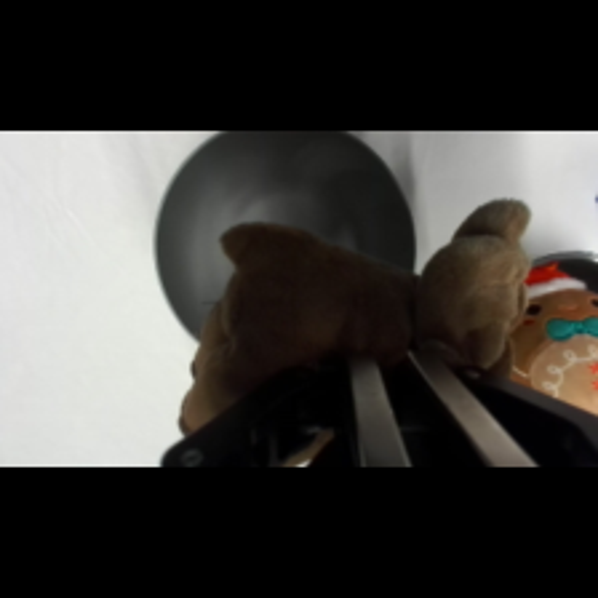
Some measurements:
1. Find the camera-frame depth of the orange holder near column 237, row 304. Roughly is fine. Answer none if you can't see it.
none
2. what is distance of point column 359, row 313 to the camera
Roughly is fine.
12 cm
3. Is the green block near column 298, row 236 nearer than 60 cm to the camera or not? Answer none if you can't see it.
none
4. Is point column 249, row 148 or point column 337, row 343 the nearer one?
Point column 337, row 343
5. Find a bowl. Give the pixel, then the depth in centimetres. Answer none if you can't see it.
column 268, row 201, 26 cm
